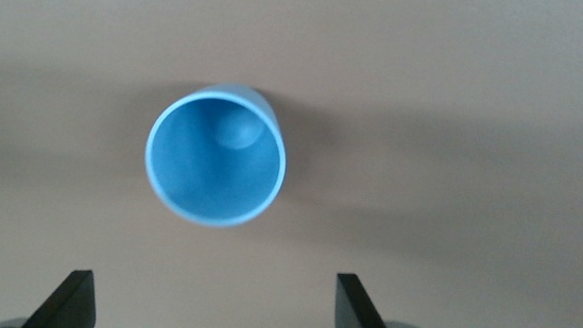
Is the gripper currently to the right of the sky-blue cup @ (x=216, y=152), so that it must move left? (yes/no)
yes
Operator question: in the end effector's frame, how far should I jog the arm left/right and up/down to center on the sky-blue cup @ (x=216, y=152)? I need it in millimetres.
left by 11 / up by 27
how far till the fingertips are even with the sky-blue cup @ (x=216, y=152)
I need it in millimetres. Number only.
157
